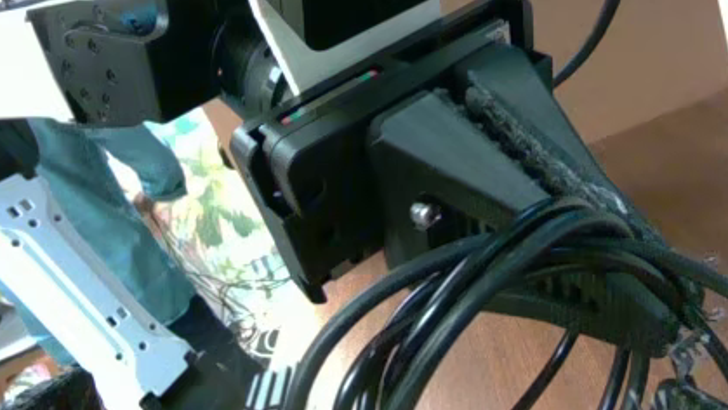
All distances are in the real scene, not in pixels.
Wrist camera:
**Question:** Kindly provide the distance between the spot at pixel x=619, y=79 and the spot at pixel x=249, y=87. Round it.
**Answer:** 83 centimeters.

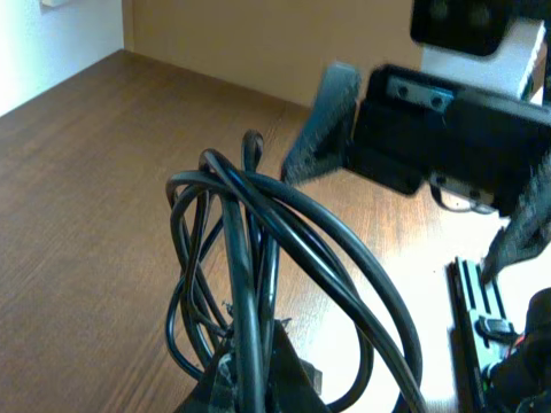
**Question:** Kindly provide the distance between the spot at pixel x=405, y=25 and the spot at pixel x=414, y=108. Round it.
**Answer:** 60 centimeters.

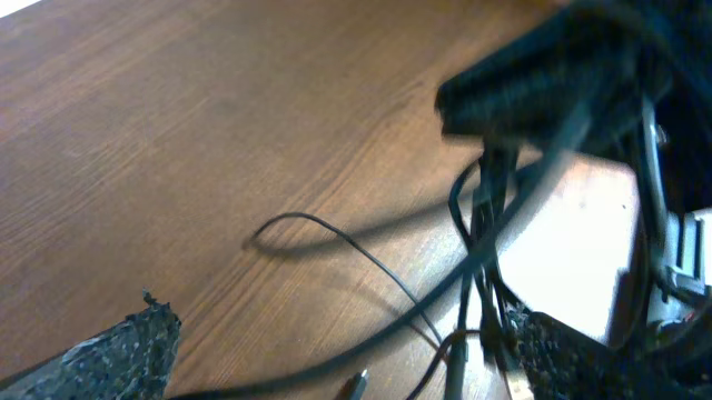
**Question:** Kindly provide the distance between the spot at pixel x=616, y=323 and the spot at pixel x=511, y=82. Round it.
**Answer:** 38 centimeters.

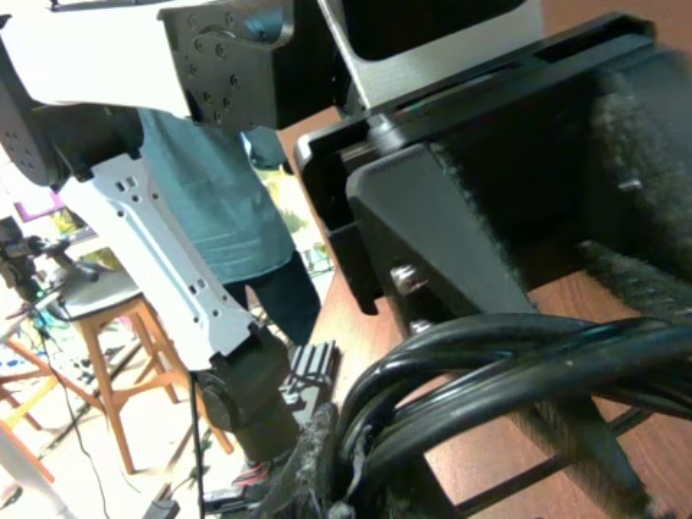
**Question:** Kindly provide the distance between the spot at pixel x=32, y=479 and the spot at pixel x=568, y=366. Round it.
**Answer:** 192 centimeters.

